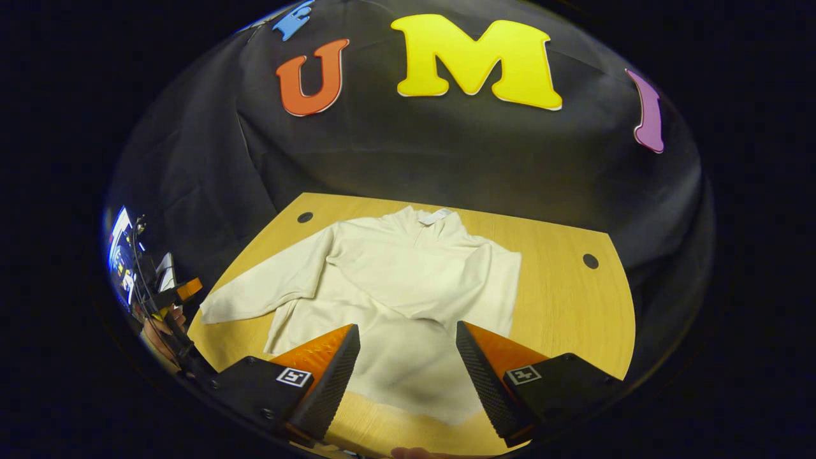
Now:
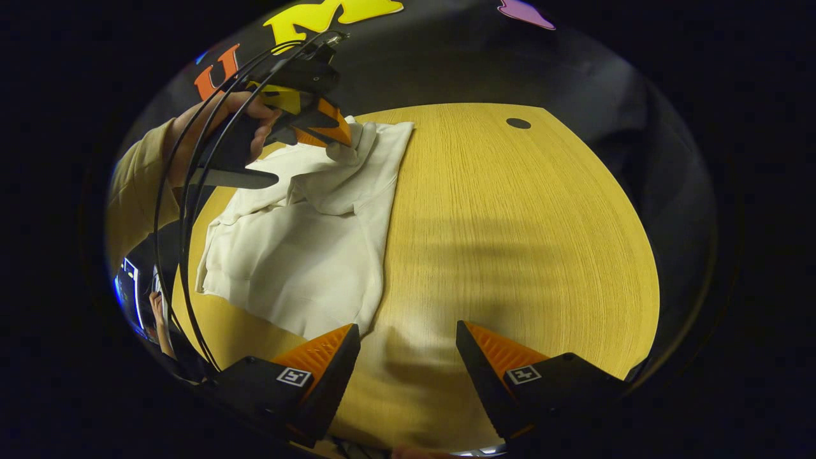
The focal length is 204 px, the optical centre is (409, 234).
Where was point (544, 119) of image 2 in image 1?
[607, 254]
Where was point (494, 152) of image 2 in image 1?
[573, 298]
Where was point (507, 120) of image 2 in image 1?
[583, 256]
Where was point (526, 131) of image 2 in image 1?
[594, 271]
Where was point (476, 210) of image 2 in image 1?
[555, 351]
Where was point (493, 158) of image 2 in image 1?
[572, 305]
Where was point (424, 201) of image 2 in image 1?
[528, 342]
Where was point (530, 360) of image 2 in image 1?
on the gripper
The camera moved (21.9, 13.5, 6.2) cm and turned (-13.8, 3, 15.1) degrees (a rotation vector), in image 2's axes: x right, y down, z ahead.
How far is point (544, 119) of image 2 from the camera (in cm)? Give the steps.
In image 1: (607, 254)
Lens distortion: too large to triangulate
Depth by eye ≈ 33.6 cm
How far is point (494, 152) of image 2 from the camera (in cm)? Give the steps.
In image 1: (573, 298)
Lens distortion: too large to triangulate
Depth by eye ≈ 28.8 cm
